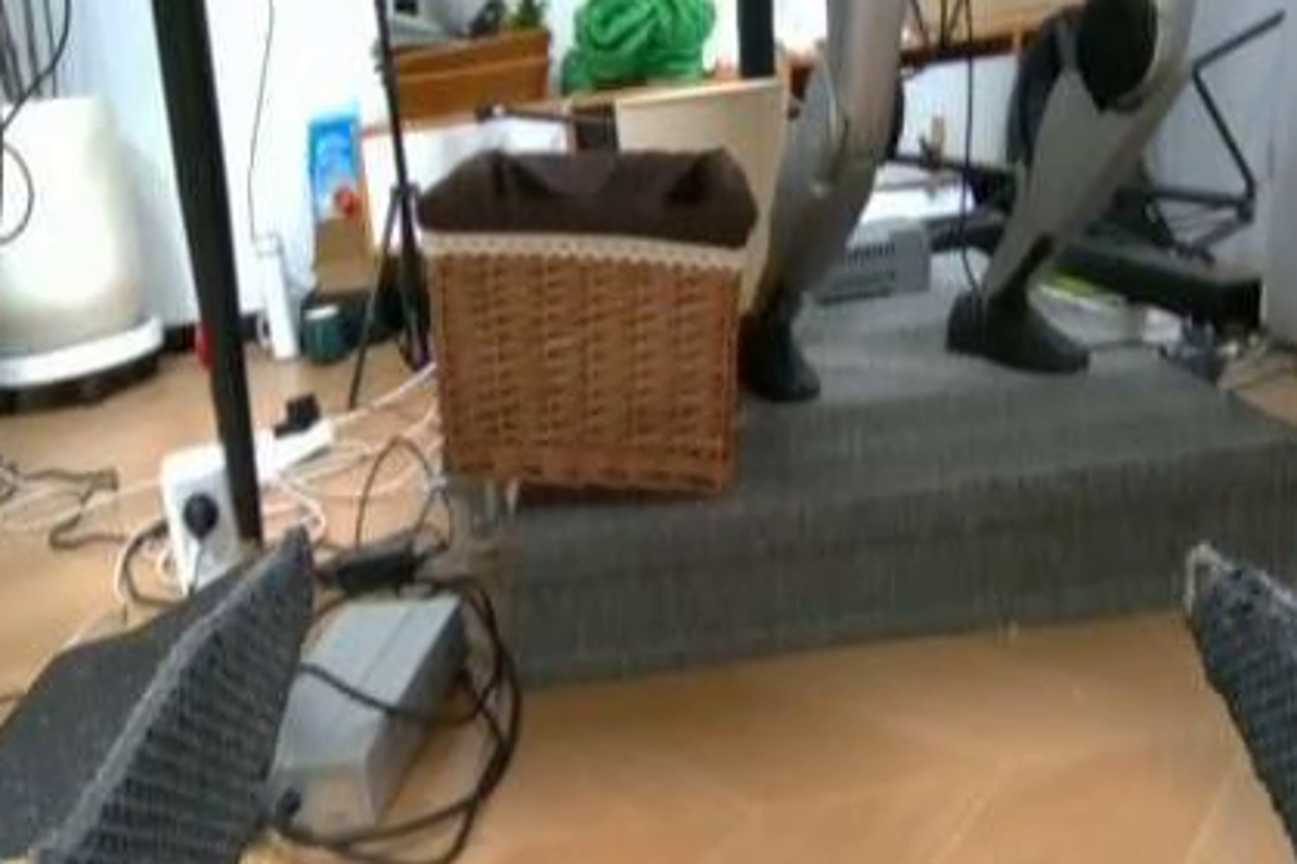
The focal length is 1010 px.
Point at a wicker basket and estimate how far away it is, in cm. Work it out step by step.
Position in the image: (580, 345)
Opposite edges: (439, 356), (733, 368)
Size in pixels = sqrt((733 - 439)^2 + (368 - 356)^2) = 294 px
Physical size: about 28.3 cm
Depth = focal length * physical size / size in pixels = 1010 * 28.3 / 294 = 97.2 cm
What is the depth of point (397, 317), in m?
2.446
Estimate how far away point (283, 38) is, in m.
2.488
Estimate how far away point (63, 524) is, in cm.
157.3
